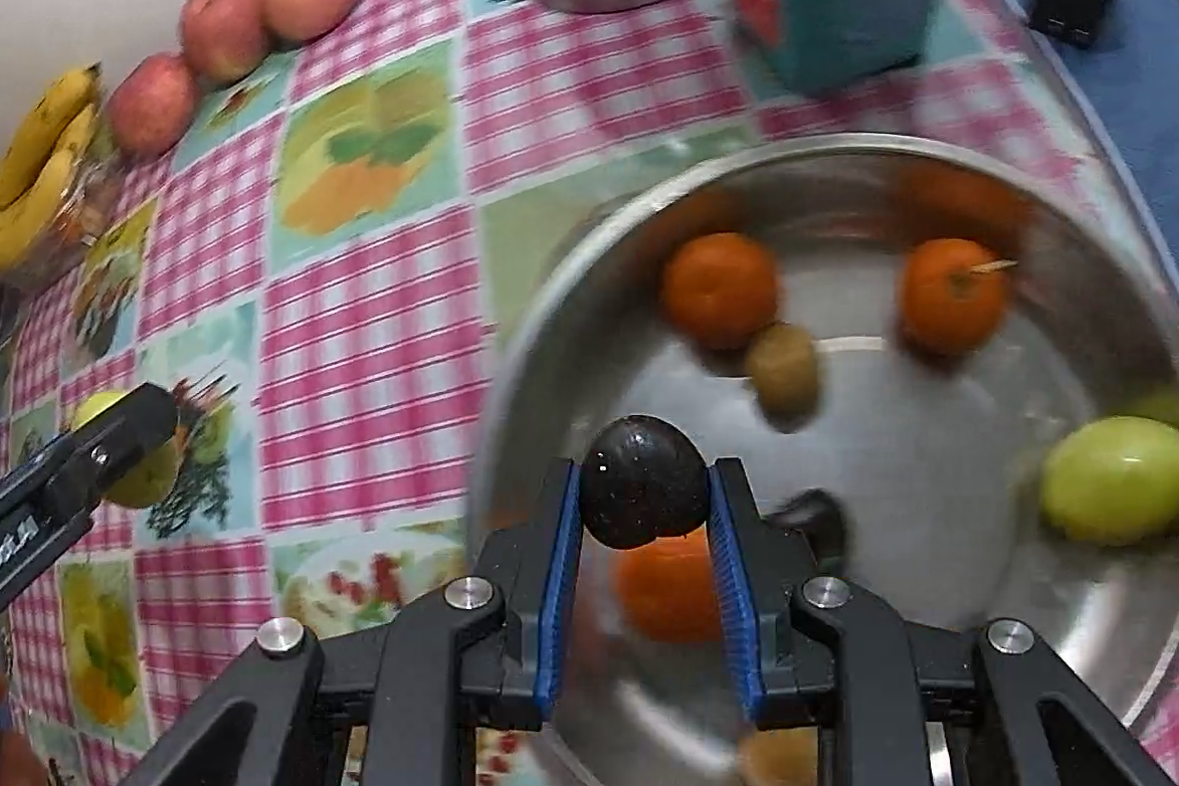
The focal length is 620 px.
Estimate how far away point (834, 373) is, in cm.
19.7
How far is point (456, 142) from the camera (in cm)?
27.0
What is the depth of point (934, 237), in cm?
19.4
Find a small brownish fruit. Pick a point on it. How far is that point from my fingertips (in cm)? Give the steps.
Where the fingertips would meet: at (643, 489), depth ≈ 12.9 cm
Small brownish fruit: at (784, 370), depth ≈ 18.0 cm
Ahead = object depth - fingertip depth = 18.0 - 12.9 = 5.1 cm
Right of the fingertips ≈ 4.2 cm
Down from the fingertips ≈ -2.1 cm
Distance = sqrt(ahead^2 + right^2 + down^2) = sqrt(5.1^2 + 4.2^2 + (-2.1)^2) = 6.9 cm
